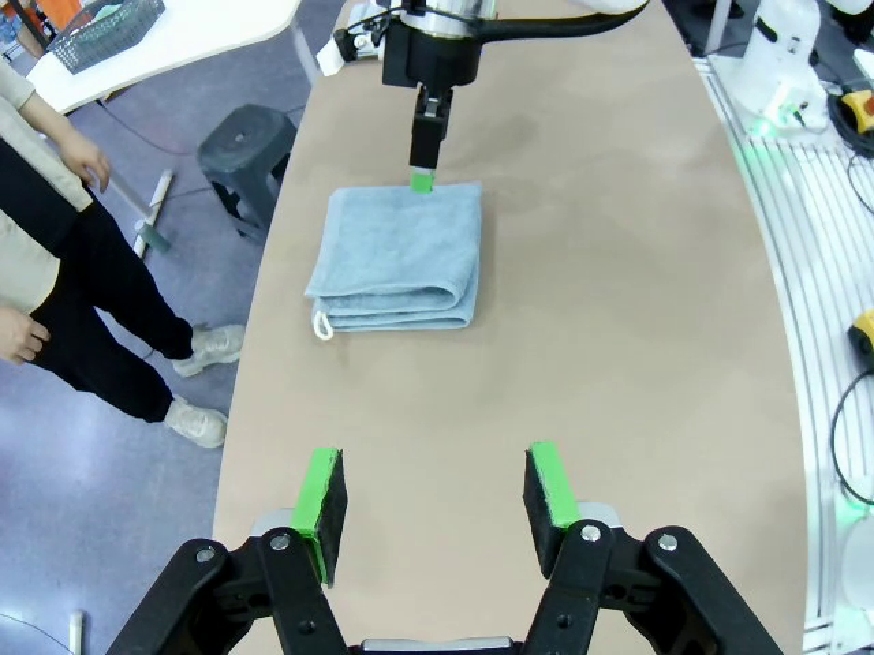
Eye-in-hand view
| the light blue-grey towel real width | 7.0 inches |
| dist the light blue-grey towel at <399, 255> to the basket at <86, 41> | 45.0 inches |
